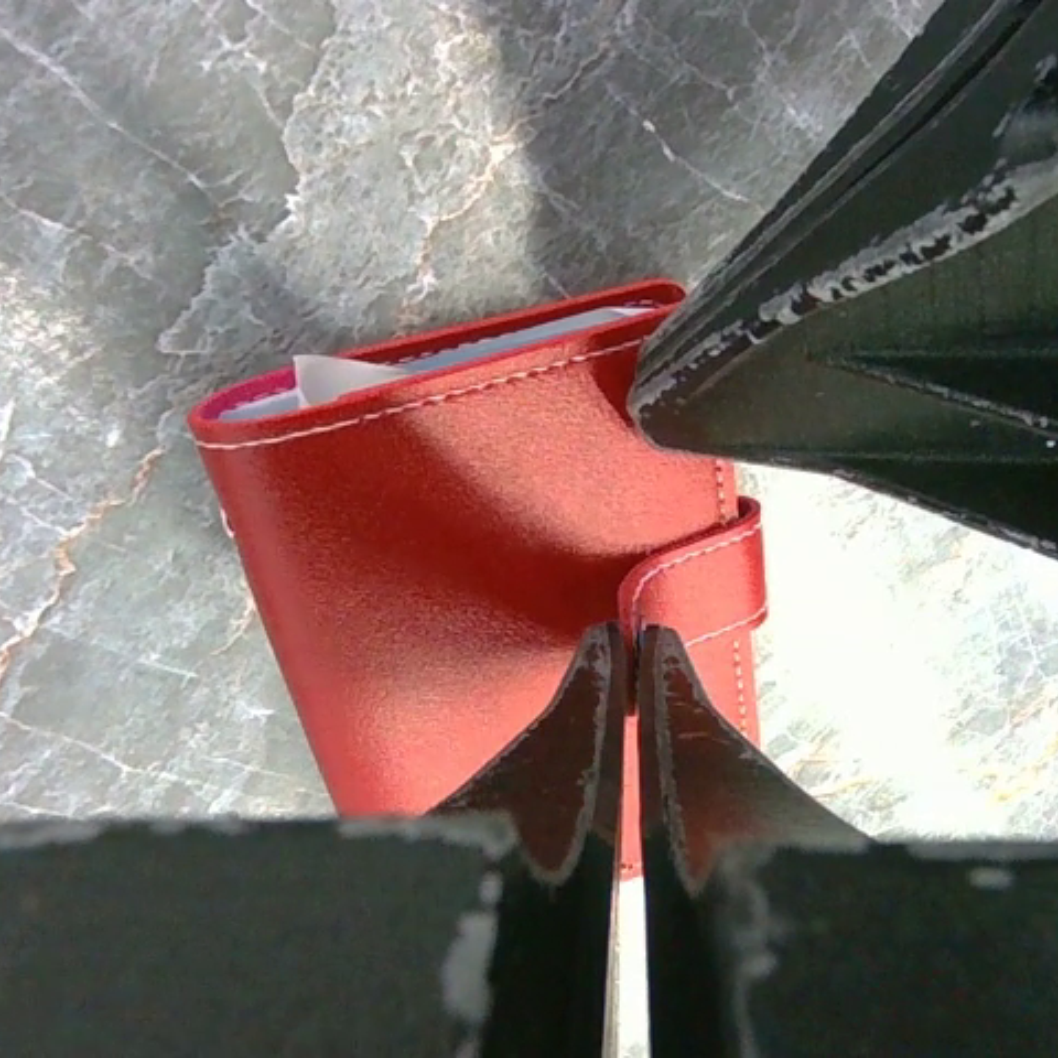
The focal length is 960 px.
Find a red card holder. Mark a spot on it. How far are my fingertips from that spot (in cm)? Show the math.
Where the fingertips would meet: at (635, 651), depth ≈ 14.9 cm
Red card holder: at (459, 512), depth ≈ 13.5 cm
Forward = object depth - fingertip depth = 13.5 - 14.9 = -1.4 cm
Right of the fingertips ≈ -2.5 cm
Down from the fingertips ≈ -2.1 cm
Total distance = √(forward² + right² + down²) = √((-1.4)² + (-2.5)² + (-2.1)²) = 3.6 cm
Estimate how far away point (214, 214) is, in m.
0.124
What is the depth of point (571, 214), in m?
0.141
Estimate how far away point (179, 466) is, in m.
0.137
